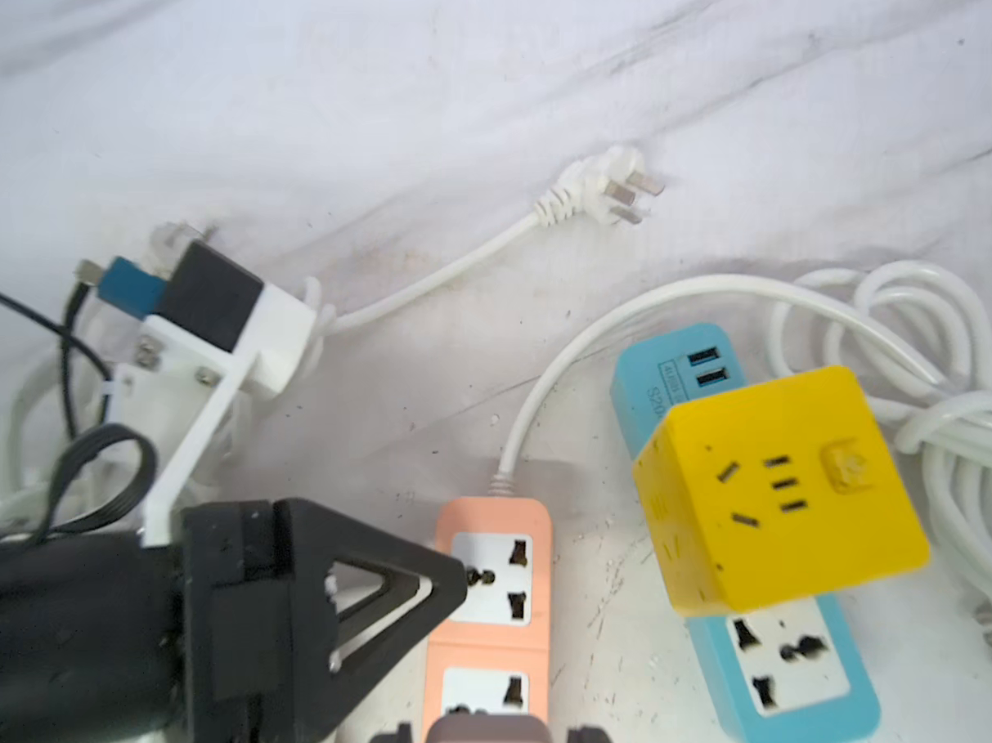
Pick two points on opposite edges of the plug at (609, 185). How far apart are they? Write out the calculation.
Physical size ≈ 5.5 cm
Edges: (553, 185), (662, 185)
Size in pixels = 662 - 553 = 109 px
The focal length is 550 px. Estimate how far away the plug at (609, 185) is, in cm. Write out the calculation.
Distance = focal length × physical size / size in pixels = 550 × 5.5 / 109 = 27.8 cm
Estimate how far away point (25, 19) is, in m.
0.408
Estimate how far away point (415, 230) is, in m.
0.312
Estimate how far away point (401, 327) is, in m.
0.297
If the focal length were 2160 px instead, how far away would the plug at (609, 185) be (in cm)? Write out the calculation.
Distance = focal length × physical size / size in pixels = 2160 × 5.5 / 109 = 109.0 cm
